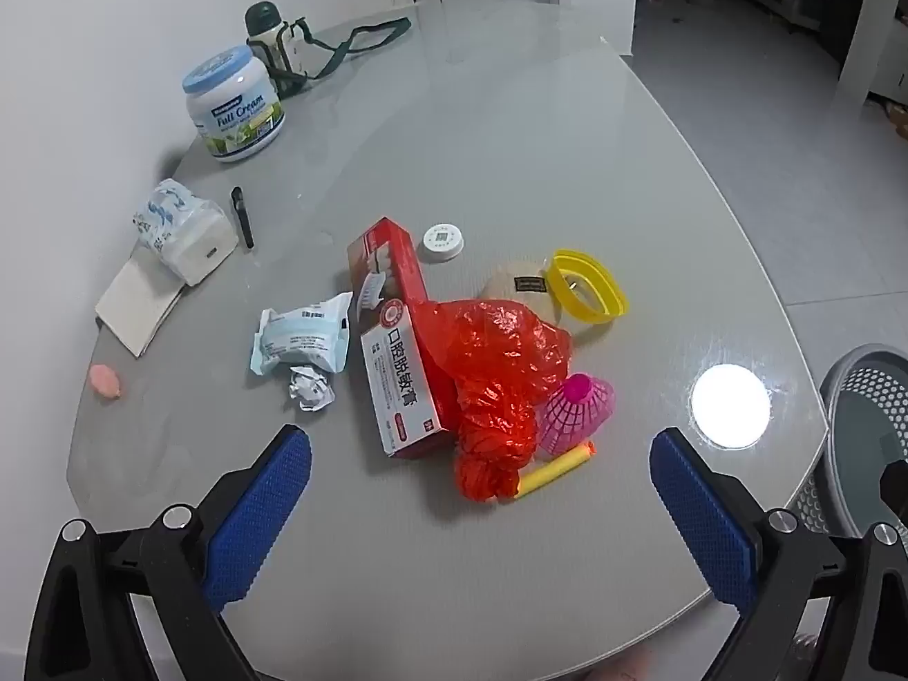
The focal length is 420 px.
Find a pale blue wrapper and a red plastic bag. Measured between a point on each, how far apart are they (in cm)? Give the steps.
Pale blue wrapper: at (301, 341), depth ≈ 33.1 cm
Red plastic bag: at (501, 380), depth ≈ 25.9 cm
Gap across the image ≈ 16.3 cm
Depth gap = 33.1 - 25.9 = 7.2 cm
Distance = √(gap across the image² + depth gap²) = √(16.3² + 7.2²) = 17.8 cm
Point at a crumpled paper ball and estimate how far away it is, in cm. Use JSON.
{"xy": [310, 388], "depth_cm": 32.7}
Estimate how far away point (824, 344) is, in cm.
107.5
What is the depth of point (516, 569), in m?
0.26
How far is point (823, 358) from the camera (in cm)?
105.0
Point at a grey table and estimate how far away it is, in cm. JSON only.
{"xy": [481, 124], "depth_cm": 54.4}
